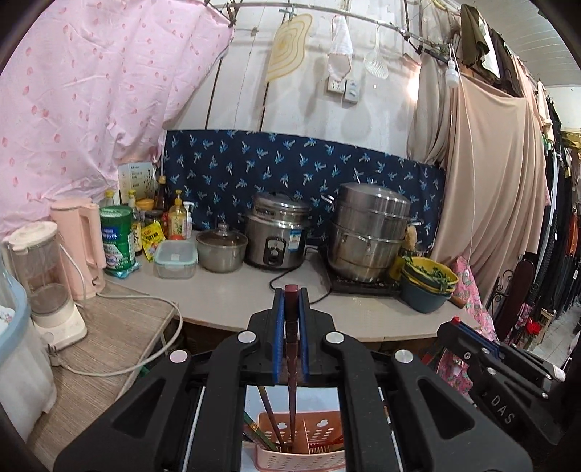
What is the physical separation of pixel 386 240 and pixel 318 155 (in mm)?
499

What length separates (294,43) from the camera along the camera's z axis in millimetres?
674

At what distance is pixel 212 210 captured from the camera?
107.2 centimetres

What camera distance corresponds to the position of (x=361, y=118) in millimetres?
1020

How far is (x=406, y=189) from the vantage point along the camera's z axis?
3.314ft

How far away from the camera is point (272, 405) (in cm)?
34.3

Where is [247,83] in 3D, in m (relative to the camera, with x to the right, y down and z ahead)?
(-0.226, -0.778, 0.939)

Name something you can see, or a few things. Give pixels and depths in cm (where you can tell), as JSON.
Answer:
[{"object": "blender", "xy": [44, 283]}, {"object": "plastic box", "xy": [175, 258], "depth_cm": 63.8}, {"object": "steel steamer pot", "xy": [370, 232], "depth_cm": 68.5}, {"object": "dark brown chopstick", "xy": [291, 348]}, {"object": "pink perforated utensil holder", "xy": [301, 452]}, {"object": "rice cooker", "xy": [278, 232], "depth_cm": 76.8}]

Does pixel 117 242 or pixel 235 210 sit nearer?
pixel 117 242

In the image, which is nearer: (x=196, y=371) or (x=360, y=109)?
(x=196, y=371)

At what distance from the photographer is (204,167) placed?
973mm

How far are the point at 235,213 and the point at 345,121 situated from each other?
2.398 ft

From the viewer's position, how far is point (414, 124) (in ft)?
3.291

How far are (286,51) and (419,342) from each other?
4.310 feet

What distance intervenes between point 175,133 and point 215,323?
0.902 meters

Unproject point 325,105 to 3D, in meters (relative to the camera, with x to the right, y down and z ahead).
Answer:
(0.173, -0.661, 0.995)

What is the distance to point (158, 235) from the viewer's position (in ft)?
2.494

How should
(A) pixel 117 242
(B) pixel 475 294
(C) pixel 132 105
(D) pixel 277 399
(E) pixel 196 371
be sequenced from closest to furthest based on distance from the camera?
(E) pixel 196 371 → (D) pixel 277 399 → (A) pixel 117 242 → (C) pixel 132 105 → (B) pixel 475 294
